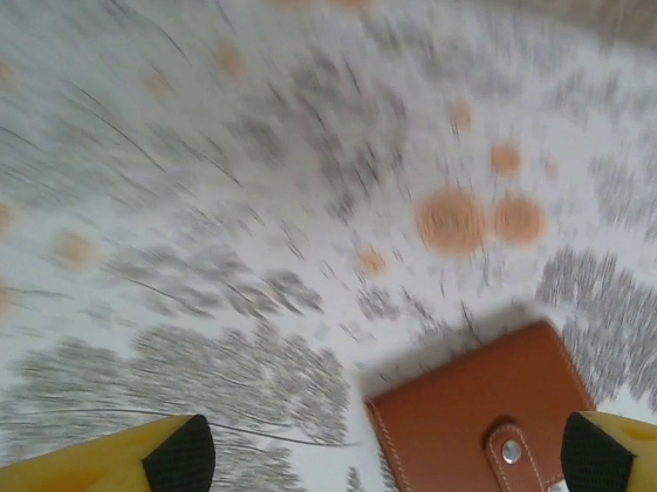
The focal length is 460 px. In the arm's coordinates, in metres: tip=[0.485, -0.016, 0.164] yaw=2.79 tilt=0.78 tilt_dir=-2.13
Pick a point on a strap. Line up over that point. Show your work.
Strap: pixel (519, 473)
Spot straight below the gripper: (331, 422)
Offset right in the image ≈ 0.085 m
Offset up in the image ≈ -0.023 m
Image right, in the arm's axes = (cos(yaw), sin(yaw)) = (cos(2.79), sin(2.79)) = (-0.939, 0.344)
Image up, in the arm's axes = (-sin(yaw), cos(yaw)) = (-0.344, -0.939)
Move = offset right × image right + offset up × image up = 0.085 × (-0.939, 0.344) + (-0.023) × (-0.344, -0.939) = (-0.072, 0.051) m
Goal = tip + move = (0.485, -0.016) + (-0.072, 0.051) = (0.413, 0.035) m
Distance to move = √((-0.072)² + 0.051²) = 0.088 m
Lined up to begin with (within 0.02 m)? 0.088 ≥ 0.02, so no
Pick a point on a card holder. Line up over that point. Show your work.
Card holder: pixel (467, 419)
Spot straight below the gripper: (331, 422)
Offset right in the image ≈ 0.063 m
Offset up in the image ≈ 0.001 m
Image right, in the arm's axes = (cos(yaw), sin(yaw)) = (cos(2.79), sin(2.79)) = (-0.939, 0.344)
Image up, in the arm's axes = (-sin(yaw), cos(yaw)) = (-0.344, -0.939)
Move = offset right × image right + offset up × image up = 0.063 × (-0.939, 0.344) + 0.001 × (-0.344, -0.939) = (-0.060, 0.021) m
Goal = tip + move = (0.485, -0.016) + (-0.060, 0.021) = (0.425, 0.005) m
Distance to move = √((-0.060)² + 0.021²) = 0.064 m
Lined up to begin with (within 0.02 m)? 0.064 ≥ 0.02, so no
